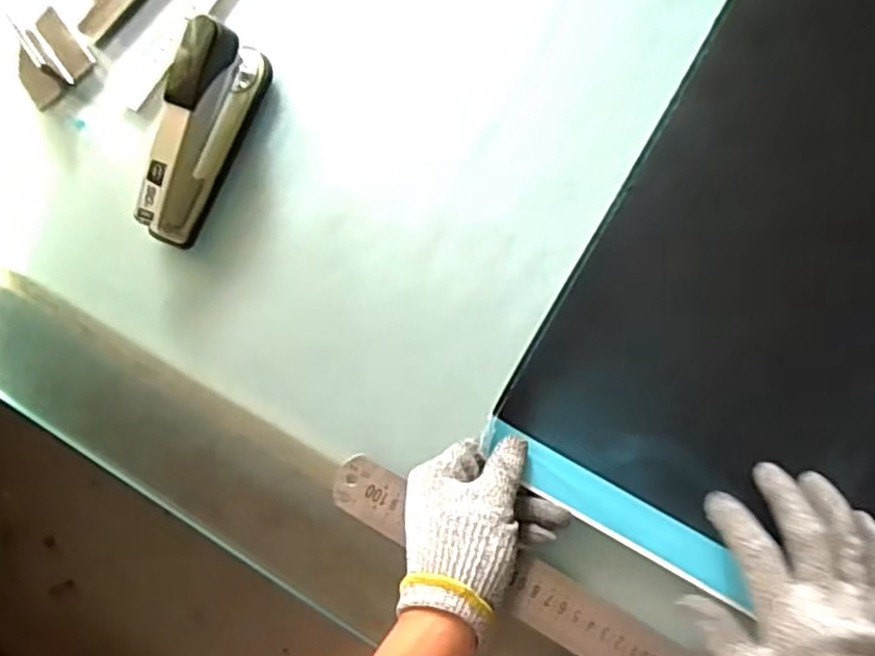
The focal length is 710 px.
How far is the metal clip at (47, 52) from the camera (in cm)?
53.5
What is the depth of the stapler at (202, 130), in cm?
49.0
